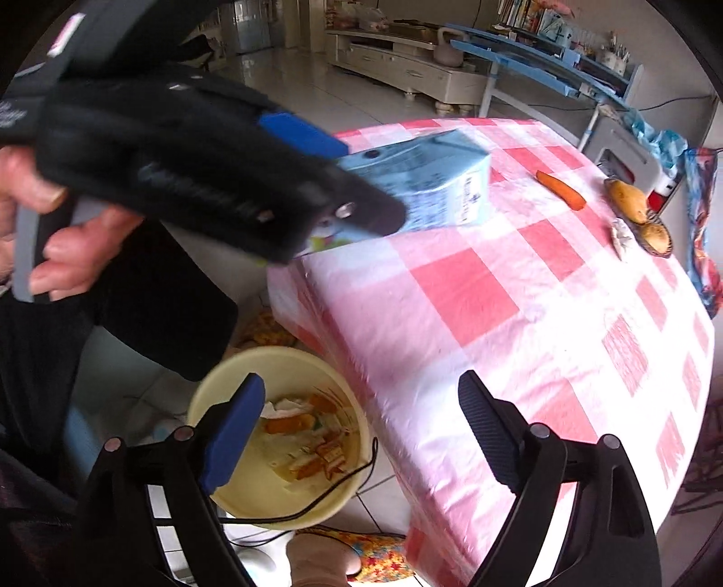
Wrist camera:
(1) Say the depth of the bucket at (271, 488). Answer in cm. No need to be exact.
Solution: 35
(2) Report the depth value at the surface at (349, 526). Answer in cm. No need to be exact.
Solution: 40
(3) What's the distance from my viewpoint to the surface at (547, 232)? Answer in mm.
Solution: 192
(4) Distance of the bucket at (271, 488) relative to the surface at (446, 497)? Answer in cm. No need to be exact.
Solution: 38
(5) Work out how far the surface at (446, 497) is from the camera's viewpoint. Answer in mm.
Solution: 99
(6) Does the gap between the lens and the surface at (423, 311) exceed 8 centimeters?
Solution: yes
